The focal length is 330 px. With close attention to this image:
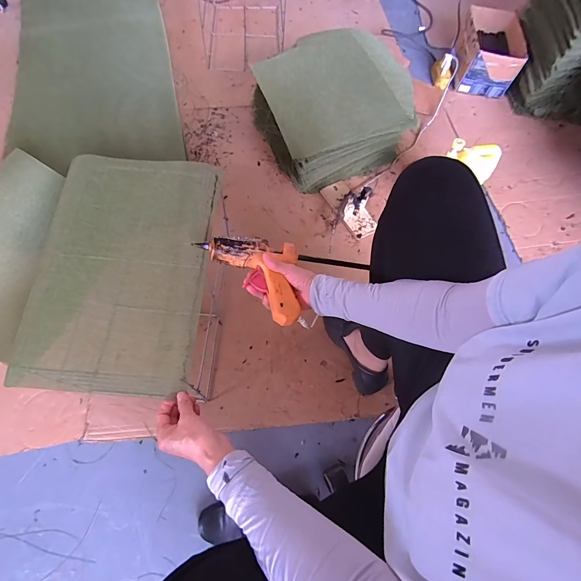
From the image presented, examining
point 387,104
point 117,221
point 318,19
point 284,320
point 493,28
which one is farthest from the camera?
point 318,19

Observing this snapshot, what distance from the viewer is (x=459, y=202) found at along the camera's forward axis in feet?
1.666

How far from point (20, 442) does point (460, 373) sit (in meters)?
0.862

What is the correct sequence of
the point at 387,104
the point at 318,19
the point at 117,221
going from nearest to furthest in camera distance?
the point at 117,221 → the point at 387,104 → the point at 318,19

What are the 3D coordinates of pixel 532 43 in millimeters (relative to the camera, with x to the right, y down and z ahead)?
(769, -786, 1099)

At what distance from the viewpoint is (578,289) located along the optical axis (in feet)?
0.815

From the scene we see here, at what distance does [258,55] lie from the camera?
1.295 metres

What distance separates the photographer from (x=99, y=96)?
3.449 feet

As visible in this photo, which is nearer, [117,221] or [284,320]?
[284,320]

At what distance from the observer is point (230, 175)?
101.7 cm

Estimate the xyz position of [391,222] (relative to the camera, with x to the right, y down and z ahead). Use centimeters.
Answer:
(16.5, -11.1, 55.3)

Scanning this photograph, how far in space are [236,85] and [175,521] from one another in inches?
50.92

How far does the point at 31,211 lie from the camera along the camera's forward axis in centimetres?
79.9

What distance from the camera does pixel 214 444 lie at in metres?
0.420

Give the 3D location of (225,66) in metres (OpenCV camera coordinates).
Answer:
(-0.240, -0.815, 1.222)

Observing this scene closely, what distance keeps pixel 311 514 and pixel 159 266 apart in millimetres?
445

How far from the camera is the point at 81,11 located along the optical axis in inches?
48.00

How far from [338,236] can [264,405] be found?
49.8cm

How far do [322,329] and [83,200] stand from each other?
58.1 centimetres

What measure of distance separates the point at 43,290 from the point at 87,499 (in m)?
0.448

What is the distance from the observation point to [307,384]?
77.9cm

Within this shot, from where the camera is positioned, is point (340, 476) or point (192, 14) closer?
point (340, 476)

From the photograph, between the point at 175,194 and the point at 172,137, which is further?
the point at 172,137
